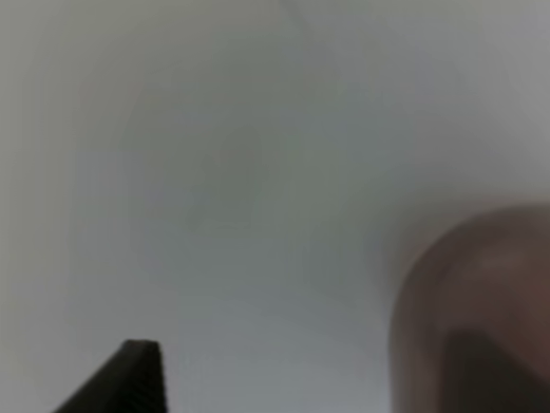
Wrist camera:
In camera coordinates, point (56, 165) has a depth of sixteen centimetres.
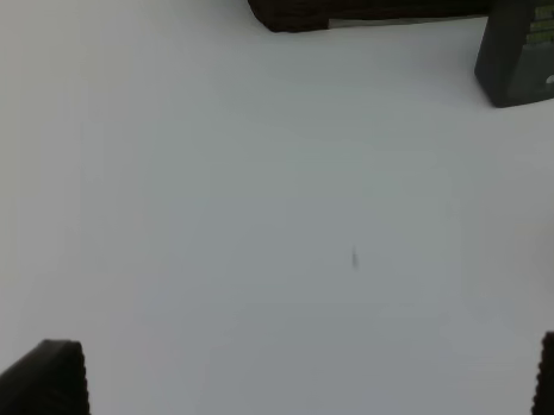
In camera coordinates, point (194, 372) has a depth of forty centimetres.
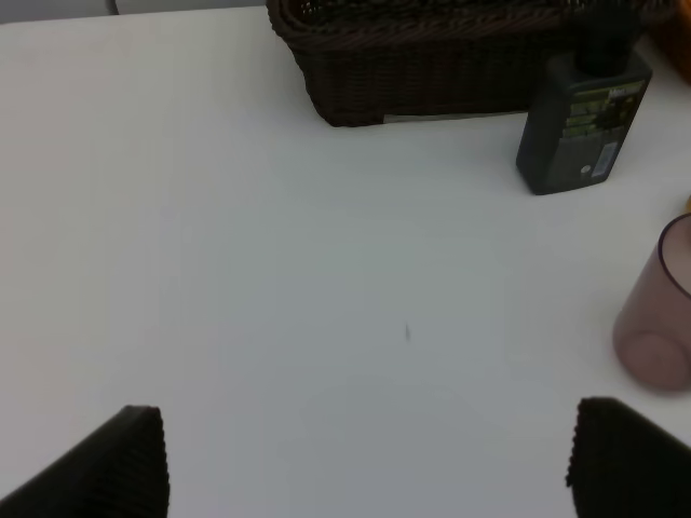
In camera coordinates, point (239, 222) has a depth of fifty centimetres.
